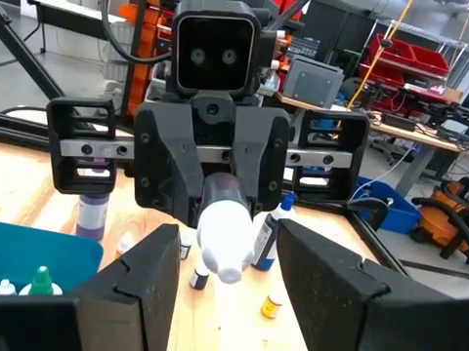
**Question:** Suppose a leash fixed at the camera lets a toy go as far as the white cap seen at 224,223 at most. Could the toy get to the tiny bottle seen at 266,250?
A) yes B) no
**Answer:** B

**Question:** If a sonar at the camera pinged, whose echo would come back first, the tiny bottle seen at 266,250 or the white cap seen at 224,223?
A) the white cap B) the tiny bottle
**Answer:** A

